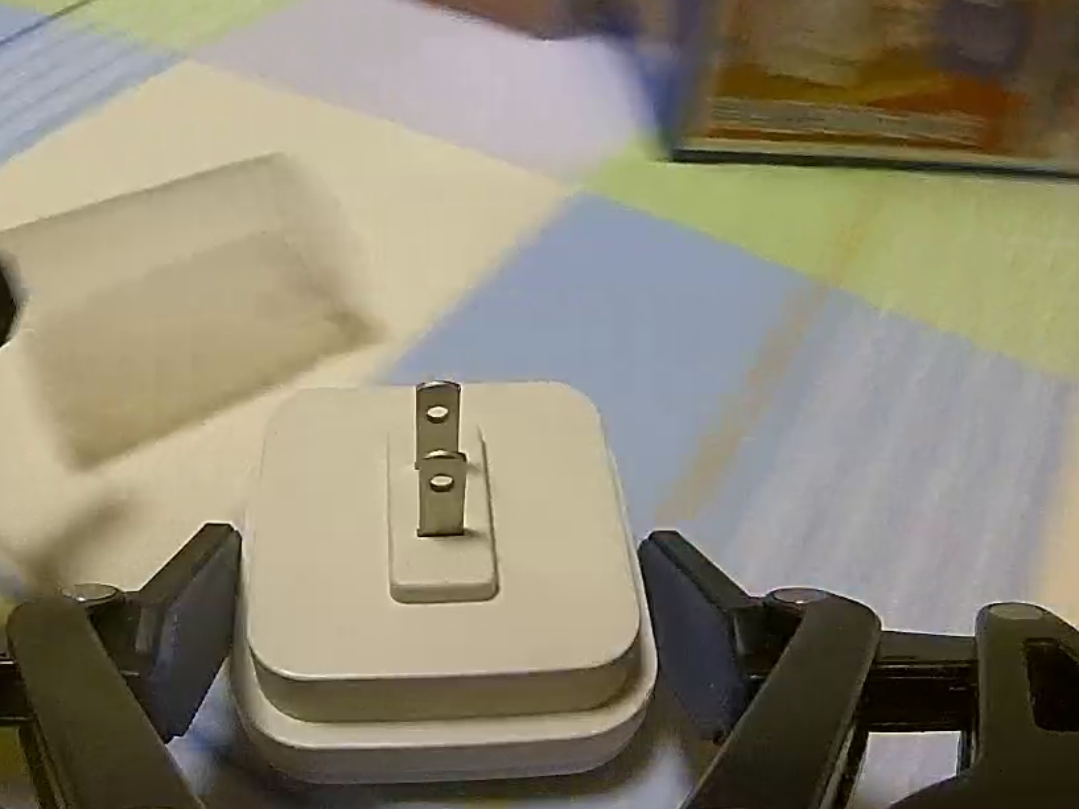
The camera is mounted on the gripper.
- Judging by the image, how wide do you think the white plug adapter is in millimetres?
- Roughly 51 mm.
